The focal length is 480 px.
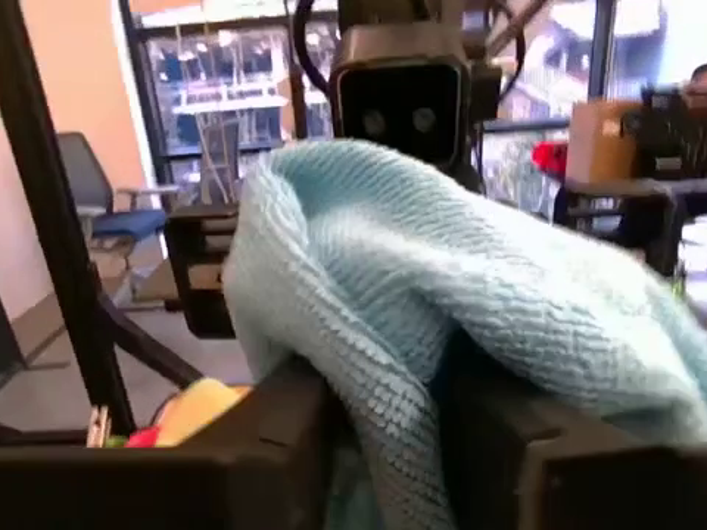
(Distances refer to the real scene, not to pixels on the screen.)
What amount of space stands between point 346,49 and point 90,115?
3554 millimetres

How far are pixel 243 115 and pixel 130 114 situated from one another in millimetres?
768

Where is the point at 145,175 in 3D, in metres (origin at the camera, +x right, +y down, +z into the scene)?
(-1.494, -0.637, 3.360)

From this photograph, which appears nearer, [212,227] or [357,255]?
[357,255]

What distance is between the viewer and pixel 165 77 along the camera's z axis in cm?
331.7

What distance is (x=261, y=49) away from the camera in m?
3.210

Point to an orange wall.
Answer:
(52, 102)

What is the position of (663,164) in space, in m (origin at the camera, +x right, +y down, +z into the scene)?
(1.261, -0.411, 1.968)

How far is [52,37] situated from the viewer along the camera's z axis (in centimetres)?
292.6

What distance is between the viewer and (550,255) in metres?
0.089

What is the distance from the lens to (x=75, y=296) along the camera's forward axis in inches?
20.87

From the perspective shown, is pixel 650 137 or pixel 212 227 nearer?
pixel 212 227

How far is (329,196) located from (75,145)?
3519 millimetres

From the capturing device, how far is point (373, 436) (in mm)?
81

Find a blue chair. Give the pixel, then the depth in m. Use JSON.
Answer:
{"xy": [111, 192], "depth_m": 3.157}

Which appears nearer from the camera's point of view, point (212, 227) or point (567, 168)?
point (212, 227)

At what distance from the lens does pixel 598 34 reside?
3109mm

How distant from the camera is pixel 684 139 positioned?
192.7 cm
